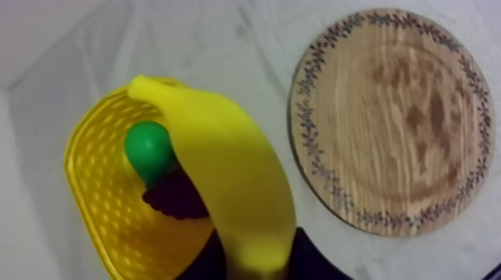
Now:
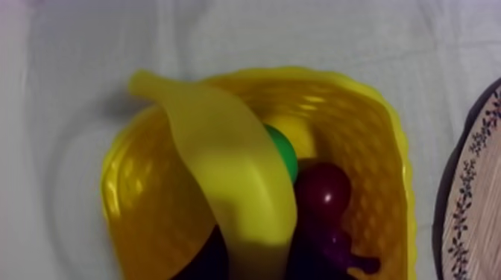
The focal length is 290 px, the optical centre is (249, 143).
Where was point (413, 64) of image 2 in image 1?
[239, 54]
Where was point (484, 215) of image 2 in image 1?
[338, 138]
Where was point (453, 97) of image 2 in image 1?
[276, 63]
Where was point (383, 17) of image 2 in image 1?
[212, 32]
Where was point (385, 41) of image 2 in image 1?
[216, 47]
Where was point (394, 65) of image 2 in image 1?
[225, 60]
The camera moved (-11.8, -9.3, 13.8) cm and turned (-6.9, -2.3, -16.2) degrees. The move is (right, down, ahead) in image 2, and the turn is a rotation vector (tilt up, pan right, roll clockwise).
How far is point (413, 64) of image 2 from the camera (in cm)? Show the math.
In image 1: (239, 54)
Lens distortion: too large to triangulate
Estimated depth ≈ 24.4 cm
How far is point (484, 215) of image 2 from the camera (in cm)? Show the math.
In image 1: (338, 138)
Lens distortion: too large to triangulate
Estimated depth ≈ 22.9 cm
